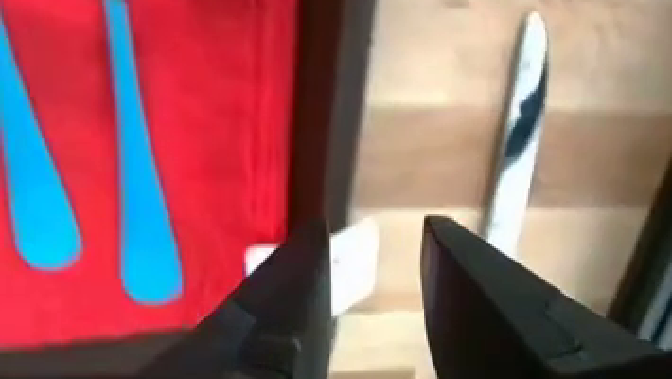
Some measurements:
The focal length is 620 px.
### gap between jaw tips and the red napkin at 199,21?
9.7 centimeters

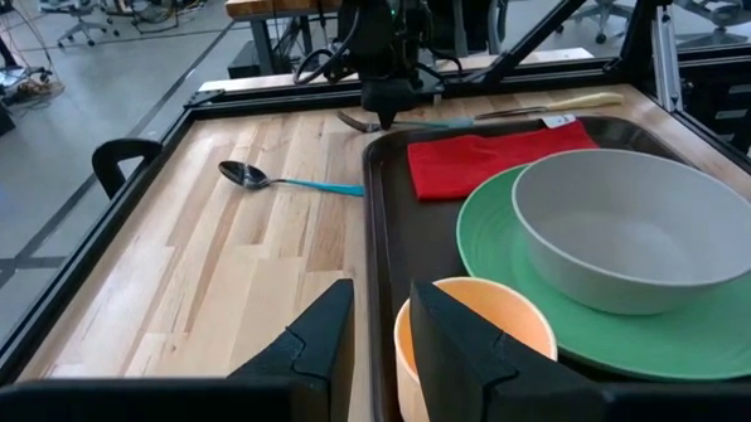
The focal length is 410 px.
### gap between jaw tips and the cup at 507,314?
17.1 centimeters

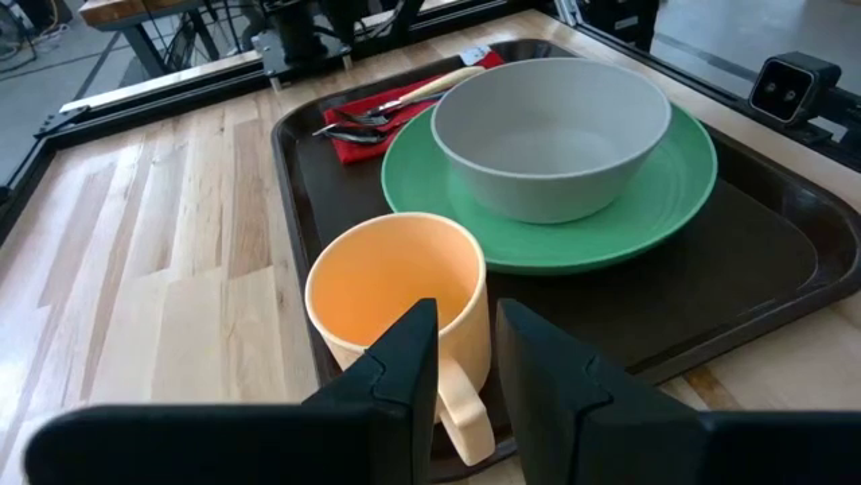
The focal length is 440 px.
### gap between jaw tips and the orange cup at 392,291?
15.7 centimeters

